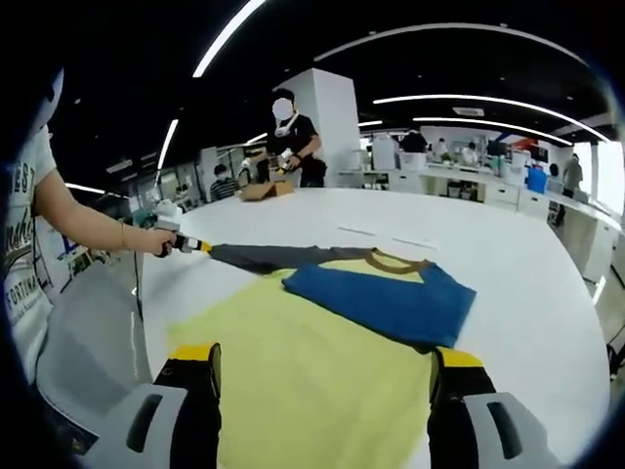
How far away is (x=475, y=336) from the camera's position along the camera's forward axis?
0.202 meters

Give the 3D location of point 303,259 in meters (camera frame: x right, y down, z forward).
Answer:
(-0.042, 0.017, 0.446)

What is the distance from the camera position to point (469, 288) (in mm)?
281

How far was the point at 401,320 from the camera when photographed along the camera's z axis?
25.0cm

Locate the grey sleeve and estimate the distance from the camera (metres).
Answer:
[264, 257], 0.483 metres

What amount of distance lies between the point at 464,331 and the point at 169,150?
19.366 feet

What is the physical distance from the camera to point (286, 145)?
1464 millimetres

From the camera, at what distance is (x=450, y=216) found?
62.2 cm

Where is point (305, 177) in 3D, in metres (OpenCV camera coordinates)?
(-0.143, -0.602, 1.595)

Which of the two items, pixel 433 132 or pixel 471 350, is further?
pixel 433 132

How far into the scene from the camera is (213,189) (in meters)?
2.534

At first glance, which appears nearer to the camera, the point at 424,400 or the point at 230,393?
the point at 424,400

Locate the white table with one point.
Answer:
(508,264)

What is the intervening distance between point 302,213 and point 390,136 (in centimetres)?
207.8

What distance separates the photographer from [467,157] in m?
4.012

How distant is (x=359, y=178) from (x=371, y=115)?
145.98 inches

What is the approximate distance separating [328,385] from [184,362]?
0.526 feet

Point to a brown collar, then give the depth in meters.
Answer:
[396,260], 0.397 meters

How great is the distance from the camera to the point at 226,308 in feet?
1.048

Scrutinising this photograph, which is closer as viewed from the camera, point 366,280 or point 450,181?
point 366,280

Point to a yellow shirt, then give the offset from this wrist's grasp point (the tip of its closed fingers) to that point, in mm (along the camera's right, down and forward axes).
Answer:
(312, 381), offset (-22, 85, 65)
